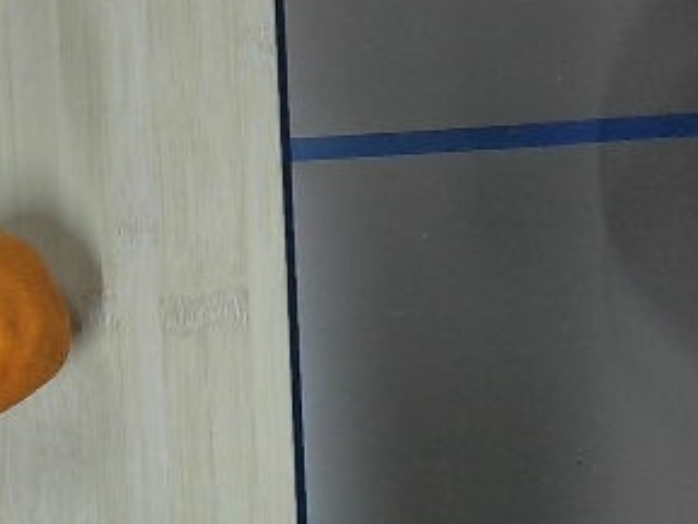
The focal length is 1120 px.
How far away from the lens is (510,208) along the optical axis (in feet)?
1.62

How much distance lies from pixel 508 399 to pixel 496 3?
0.565ft

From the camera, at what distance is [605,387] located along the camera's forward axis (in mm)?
502

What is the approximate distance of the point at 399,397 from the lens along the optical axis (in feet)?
1.64

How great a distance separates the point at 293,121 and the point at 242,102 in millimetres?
26

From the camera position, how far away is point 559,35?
0.48m

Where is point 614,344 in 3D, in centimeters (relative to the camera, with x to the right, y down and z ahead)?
(11.6, 3.6, 50.0)

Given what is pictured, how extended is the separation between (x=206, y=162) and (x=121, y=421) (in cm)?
11.9

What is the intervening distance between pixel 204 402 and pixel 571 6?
0.23 metres

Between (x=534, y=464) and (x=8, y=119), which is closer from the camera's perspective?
(x=8, y=119)

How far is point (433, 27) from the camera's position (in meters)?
0.48

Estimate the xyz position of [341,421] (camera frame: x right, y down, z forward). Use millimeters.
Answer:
(-3, 71, 500)

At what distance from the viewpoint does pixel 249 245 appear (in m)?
0.48

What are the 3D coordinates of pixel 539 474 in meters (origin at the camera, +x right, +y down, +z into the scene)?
(0.084, 0.095, 0.506)

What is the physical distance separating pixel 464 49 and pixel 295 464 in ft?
0.64

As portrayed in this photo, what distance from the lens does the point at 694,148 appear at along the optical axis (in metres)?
0.49

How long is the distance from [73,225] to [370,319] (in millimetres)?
136

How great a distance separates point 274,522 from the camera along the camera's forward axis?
0.49 meters

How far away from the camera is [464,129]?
1.602 feet
